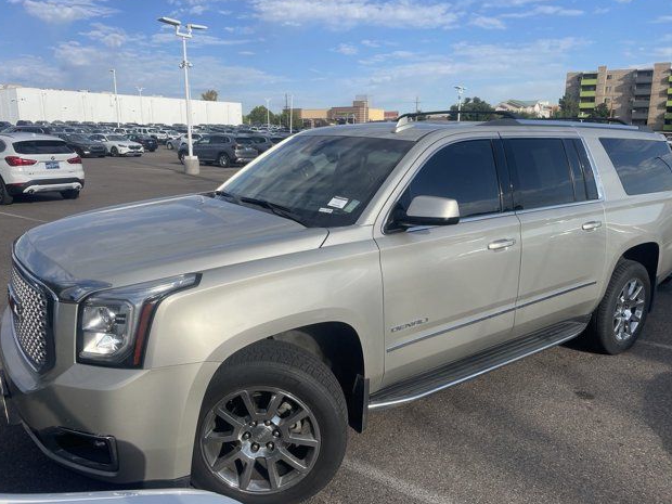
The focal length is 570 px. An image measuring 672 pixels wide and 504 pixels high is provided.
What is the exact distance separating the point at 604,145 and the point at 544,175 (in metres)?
0.93

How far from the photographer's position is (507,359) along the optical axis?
12.1 feet

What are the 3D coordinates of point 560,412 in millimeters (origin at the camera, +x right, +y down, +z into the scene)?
(1499, 1069, 3819)

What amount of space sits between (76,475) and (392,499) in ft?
5.42

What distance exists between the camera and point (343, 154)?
369 cm

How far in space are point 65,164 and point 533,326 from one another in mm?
12783

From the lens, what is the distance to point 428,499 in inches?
114

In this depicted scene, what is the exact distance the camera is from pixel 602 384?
4.28 meters

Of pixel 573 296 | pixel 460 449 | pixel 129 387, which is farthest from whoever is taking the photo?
pixel 573 296

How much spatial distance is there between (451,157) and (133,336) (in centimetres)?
213

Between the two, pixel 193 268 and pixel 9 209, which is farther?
pixel 9 209

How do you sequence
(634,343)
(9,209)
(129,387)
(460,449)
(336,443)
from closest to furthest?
(129,387) → (336,443) → (460,449) → (634,343) → (9,209)

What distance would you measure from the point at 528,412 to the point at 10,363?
3068 millimetres

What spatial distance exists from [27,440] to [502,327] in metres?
2.95

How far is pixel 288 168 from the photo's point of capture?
388 cm

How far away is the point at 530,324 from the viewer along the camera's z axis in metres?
3.95

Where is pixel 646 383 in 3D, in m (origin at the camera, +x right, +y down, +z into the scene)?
(2.32, 0.98, 4.29)

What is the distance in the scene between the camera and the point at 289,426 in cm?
273

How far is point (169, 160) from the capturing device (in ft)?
114

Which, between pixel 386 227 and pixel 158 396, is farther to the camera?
pixel 386 227

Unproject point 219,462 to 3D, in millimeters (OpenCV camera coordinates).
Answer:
(-548, 990, 2690)

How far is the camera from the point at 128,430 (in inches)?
91.0

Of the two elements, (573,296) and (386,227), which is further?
(573,296)
